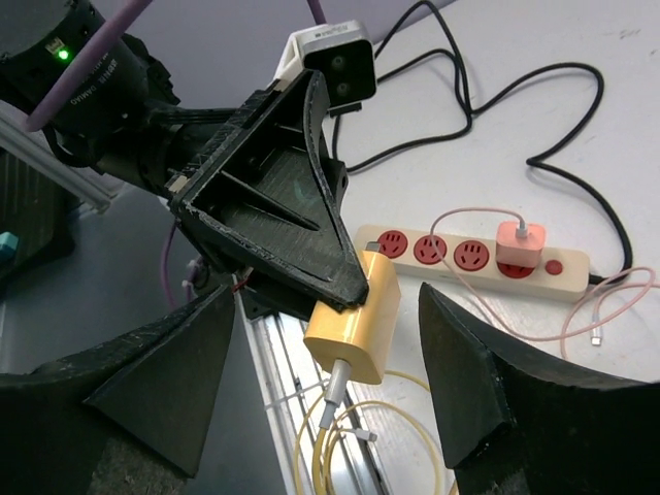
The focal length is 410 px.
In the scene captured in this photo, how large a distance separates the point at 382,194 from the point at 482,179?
0.129m

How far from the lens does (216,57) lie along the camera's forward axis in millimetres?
640

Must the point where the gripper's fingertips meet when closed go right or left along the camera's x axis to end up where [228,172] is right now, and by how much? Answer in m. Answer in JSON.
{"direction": "left", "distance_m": 0.043}

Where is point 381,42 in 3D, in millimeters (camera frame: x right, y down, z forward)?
(76, -357, 711)

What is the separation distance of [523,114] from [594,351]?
12.38 inches

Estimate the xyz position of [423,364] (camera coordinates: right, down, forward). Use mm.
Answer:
(90, 125, 427)

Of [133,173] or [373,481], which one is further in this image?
[373,481]

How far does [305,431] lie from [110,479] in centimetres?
38.9

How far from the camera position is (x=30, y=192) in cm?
78.5

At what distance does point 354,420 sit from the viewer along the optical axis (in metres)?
0.421

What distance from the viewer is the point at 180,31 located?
0.592 meters

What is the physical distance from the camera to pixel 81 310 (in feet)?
2.054

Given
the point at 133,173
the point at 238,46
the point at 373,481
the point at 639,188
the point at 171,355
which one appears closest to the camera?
the point at 171,355

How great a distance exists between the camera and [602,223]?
435mm

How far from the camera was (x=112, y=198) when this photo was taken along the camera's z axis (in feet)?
2.408

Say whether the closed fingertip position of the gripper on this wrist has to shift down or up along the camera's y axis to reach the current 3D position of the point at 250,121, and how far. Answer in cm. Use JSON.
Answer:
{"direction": "up", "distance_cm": 7.9}

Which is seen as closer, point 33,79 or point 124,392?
point 124,392

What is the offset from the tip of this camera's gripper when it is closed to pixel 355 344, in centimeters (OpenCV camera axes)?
(1.2, 1.8, -0.2)

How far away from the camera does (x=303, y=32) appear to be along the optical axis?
23.4 centimetres

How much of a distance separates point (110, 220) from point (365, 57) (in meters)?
0.632

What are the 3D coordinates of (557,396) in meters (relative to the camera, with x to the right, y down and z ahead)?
(0.029, 0.020, 0.053)

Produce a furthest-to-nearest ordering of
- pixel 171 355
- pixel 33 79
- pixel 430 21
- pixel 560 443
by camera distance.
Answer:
pixel 430 21, pixel 33 79, pixel 171 355, pixel 560 443

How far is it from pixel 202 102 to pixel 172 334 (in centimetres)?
68.1

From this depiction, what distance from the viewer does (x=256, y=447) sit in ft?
1.443

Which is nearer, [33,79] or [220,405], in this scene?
[33,79]

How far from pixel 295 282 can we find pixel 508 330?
0.327 m

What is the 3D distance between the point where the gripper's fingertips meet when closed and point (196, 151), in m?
0.114
